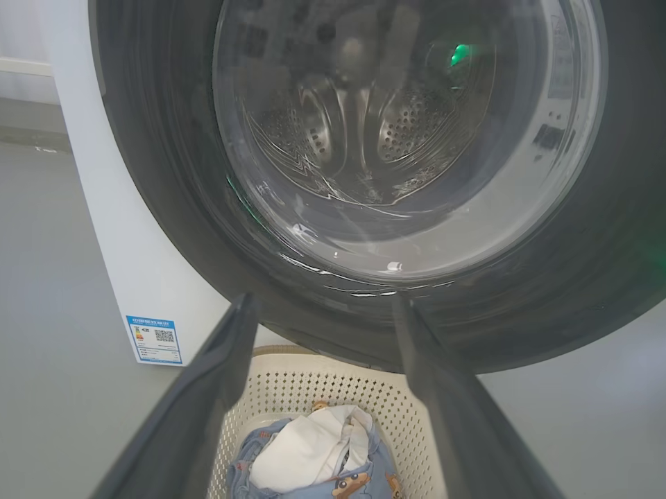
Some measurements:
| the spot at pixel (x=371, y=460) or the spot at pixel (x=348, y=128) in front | the spot at pixel (x=348, y=128) |
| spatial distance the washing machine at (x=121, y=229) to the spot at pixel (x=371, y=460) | 42.1 centimetres |
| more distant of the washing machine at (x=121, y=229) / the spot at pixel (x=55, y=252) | the spot at pixel (x=55, y=252) |
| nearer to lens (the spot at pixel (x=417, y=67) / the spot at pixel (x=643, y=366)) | the spot at pixel (x=417, y=67) |
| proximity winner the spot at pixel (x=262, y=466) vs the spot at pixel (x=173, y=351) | the spot at pixel (x=262, y=466) |
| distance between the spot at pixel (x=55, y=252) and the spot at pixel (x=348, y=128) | 72.2 centimetres |
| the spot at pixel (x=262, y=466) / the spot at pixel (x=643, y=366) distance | 84.7 centimetres |
